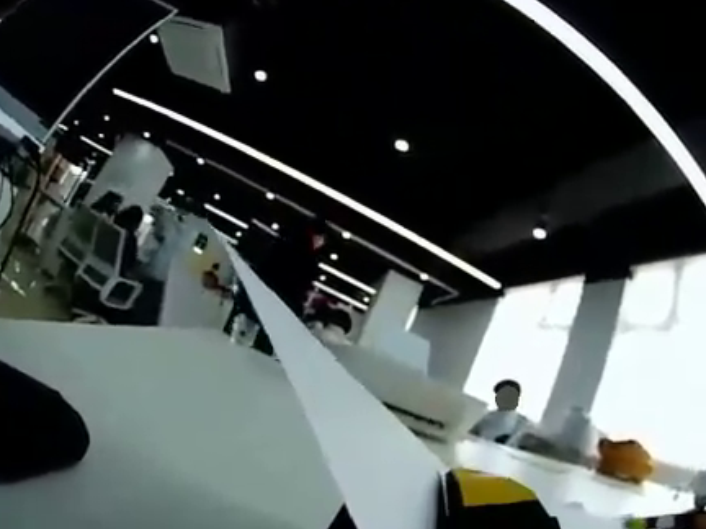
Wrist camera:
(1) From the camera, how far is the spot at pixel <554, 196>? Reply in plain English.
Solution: The depth is 2.69 m.
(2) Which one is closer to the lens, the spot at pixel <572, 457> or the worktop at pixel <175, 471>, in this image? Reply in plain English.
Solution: The worktop at pixel <175, 471>, by the look of it.
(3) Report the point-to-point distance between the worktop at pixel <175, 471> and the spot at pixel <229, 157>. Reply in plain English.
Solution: Looks like 5.61 m.
